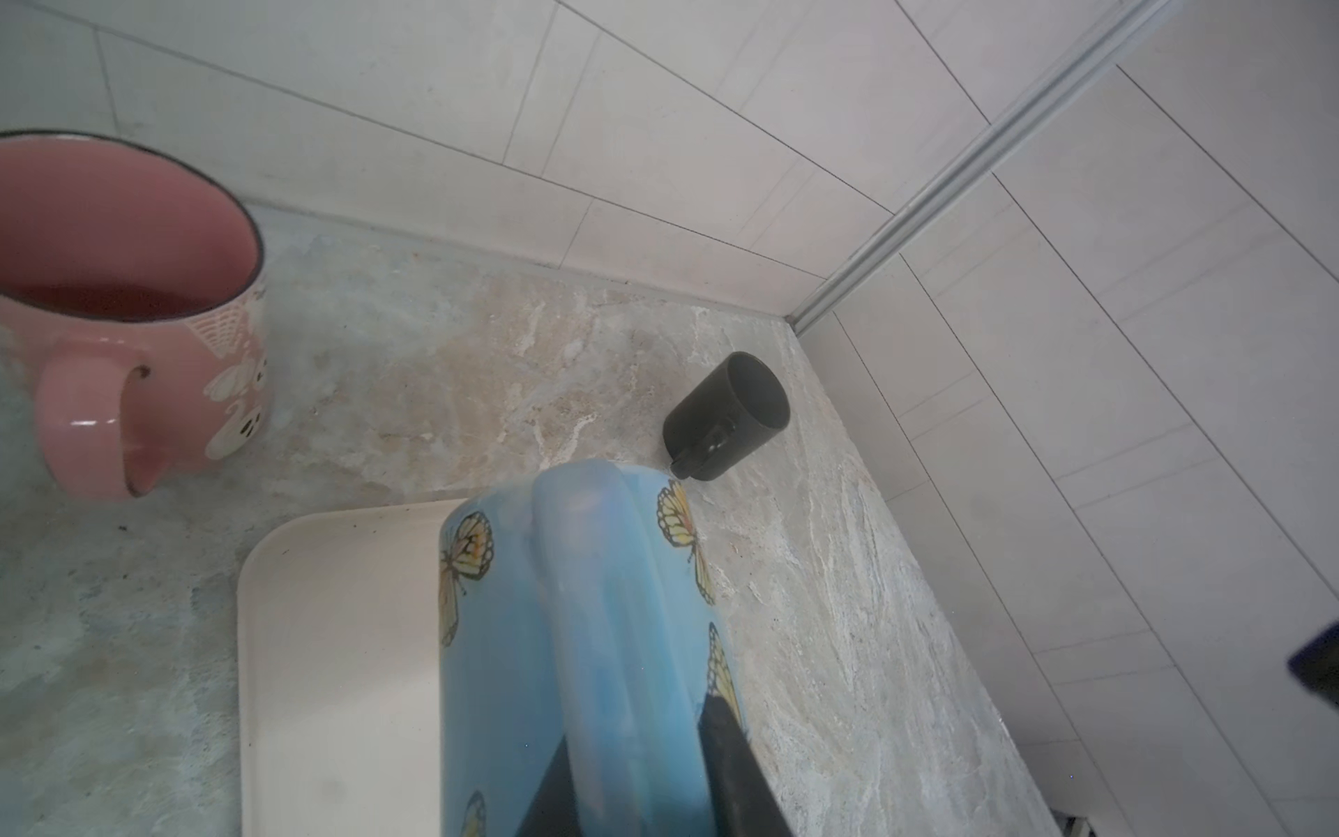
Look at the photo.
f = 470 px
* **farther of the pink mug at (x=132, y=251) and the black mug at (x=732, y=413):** black mug
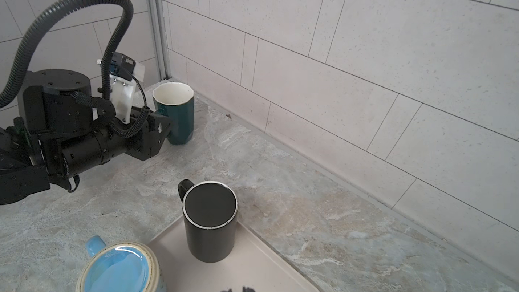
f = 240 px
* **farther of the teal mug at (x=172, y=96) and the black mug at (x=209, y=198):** teal mug
